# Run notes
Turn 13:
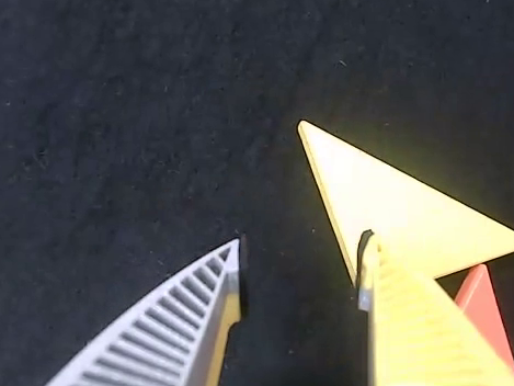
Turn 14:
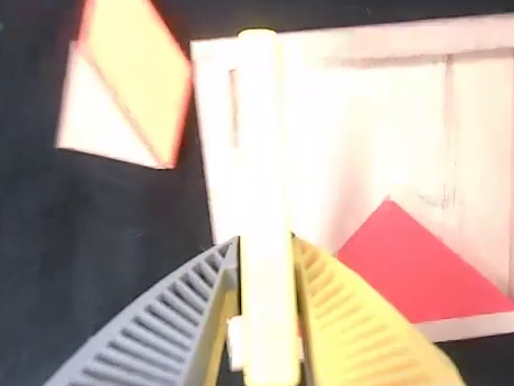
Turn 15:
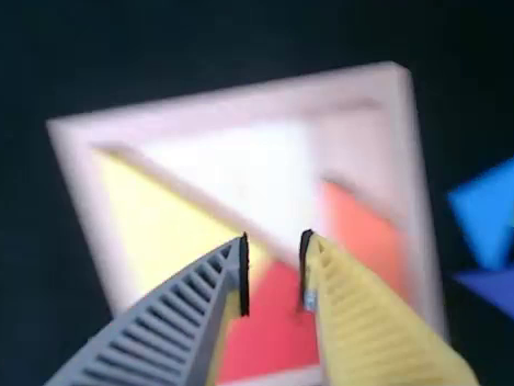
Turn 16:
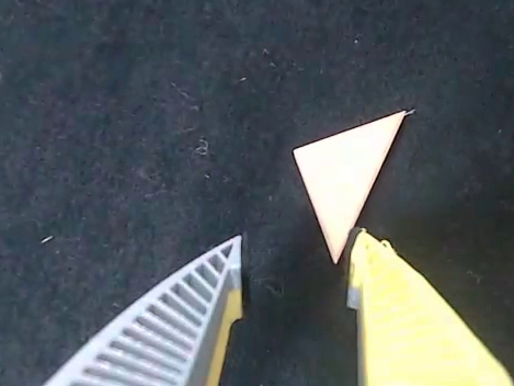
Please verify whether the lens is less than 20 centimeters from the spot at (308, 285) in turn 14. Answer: yes
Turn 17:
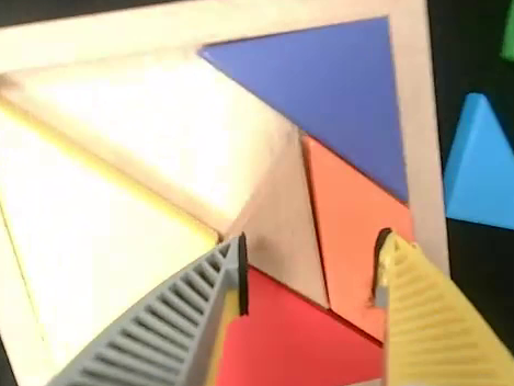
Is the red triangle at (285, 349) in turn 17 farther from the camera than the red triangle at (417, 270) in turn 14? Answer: no
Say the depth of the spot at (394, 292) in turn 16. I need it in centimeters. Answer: around 10.7 centimeters
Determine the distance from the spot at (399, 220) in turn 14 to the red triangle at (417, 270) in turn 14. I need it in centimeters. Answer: around 2.1 centimeters
